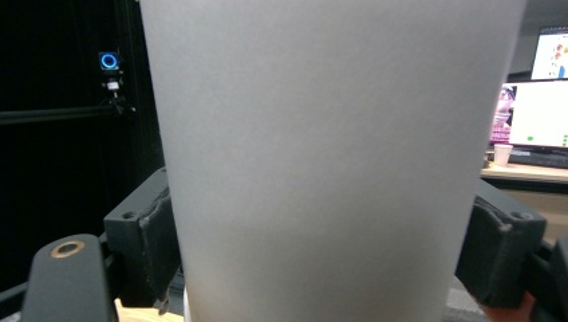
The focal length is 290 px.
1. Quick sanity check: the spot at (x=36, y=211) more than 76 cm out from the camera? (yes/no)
yes
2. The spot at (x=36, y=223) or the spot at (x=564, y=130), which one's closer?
the spot at (x=36, y=223)
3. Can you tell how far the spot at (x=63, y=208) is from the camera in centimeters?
112.2 cm
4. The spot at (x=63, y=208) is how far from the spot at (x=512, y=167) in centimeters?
196.1 cm
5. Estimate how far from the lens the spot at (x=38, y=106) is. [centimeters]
102.9 cm
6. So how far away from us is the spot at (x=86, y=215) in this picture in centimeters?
120.9 cm
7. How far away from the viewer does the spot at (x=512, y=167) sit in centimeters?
136.8 cm
